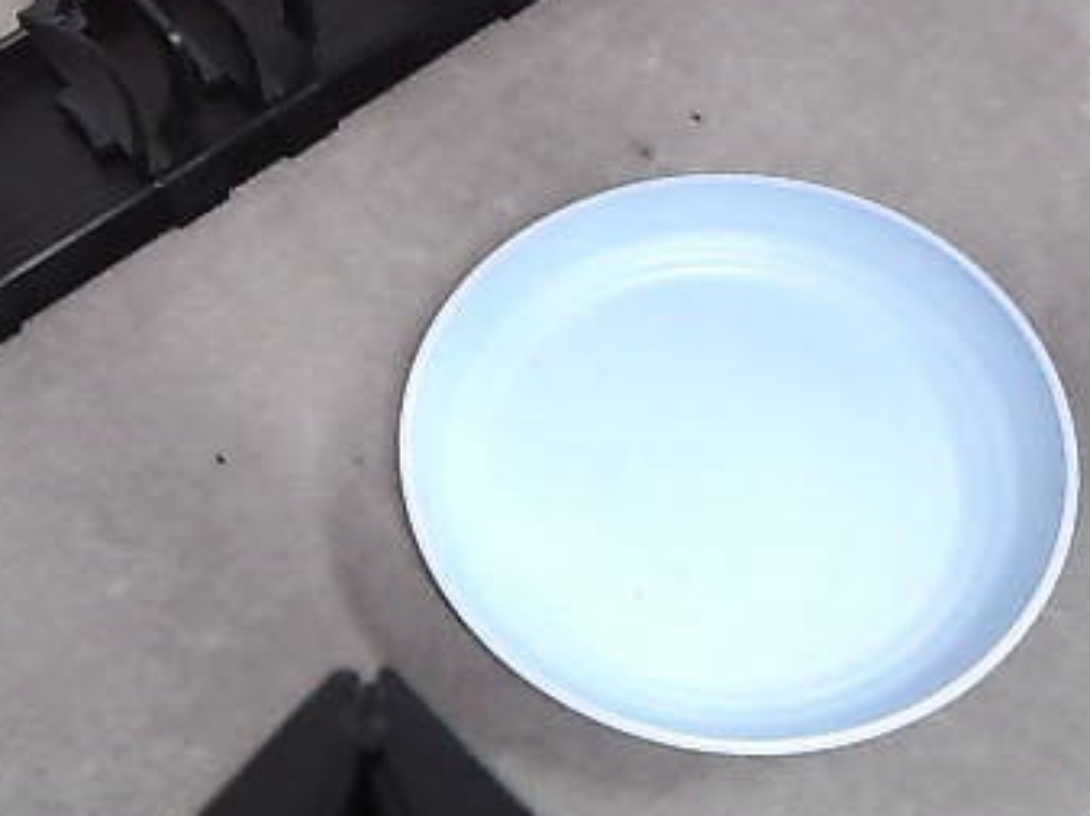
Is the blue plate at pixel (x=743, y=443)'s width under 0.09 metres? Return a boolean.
false

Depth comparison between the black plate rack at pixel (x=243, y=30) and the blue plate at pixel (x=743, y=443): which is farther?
the black plate rack

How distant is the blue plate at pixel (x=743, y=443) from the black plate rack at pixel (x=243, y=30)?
about 0.242 metres

